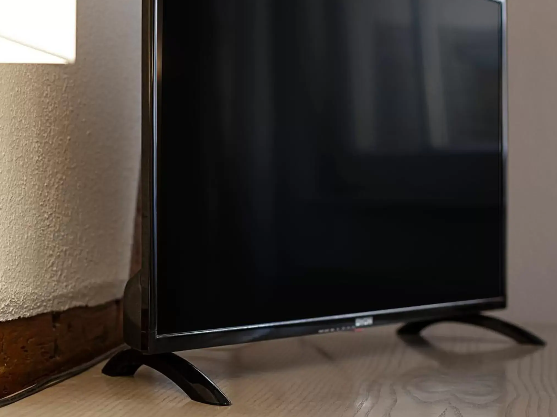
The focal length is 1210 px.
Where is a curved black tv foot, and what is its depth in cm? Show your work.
Location: (476, 321)
Endpoints: (401, 326), (543, 341)
Size in pixels = √((543 - 401)² + (341 - 326)²) = 143 px
True size ≈ 20.8 cm
Depth = focal length · true size / size in pixels = 1210 · 20.8 / 143 = 176.0 cm
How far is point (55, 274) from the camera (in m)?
1.396
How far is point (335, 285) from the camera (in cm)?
149.3
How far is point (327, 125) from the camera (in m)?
1.479
